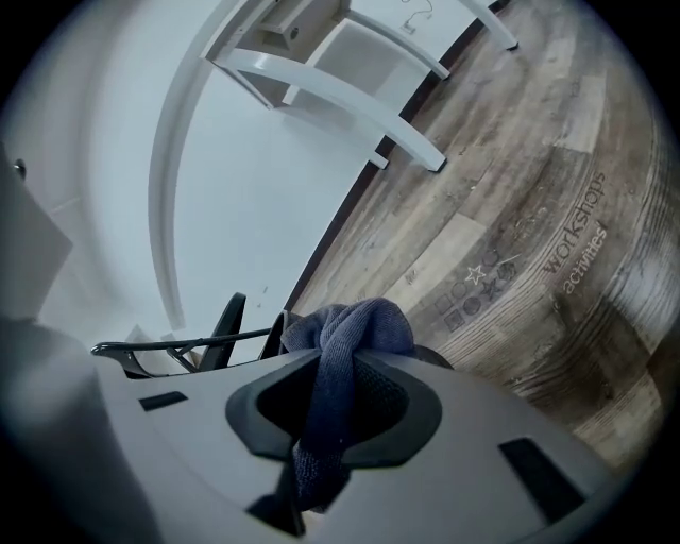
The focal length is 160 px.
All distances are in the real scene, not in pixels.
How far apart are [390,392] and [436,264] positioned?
0.315 meters

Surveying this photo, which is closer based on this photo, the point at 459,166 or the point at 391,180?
the point at 459,166

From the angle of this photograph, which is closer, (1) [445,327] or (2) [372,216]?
(1) [445,327]

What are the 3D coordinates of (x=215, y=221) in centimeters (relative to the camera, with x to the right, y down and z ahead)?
(-93.7, -37.6, 103.2)

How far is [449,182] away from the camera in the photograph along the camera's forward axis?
338mm

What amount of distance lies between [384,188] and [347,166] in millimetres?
347

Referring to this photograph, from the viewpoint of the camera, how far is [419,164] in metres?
0.500

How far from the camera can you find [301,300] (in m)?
1.379

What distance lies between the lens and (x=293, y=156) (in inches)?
33.21

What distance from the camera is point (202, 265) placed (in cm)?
124.5

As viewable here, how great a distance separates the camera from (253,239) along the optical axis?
1150 mm

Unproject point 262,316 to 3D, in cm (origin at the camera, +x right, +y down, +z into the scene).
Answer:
(-82.2, 50.5, 165.2)

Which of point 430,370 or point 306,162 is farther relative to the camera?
point 306,162

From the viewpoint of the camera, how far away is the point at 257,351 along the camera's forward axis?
83.49 inches

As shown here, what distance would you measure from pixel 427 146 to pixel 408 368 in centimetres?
52.3

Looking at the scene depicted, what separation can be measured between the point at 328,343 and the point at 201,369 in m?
0.490

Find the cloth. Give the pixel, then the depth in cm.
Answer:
[350, 323], 10.4 cm

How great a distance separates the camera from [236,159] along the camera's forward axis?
0.809 m
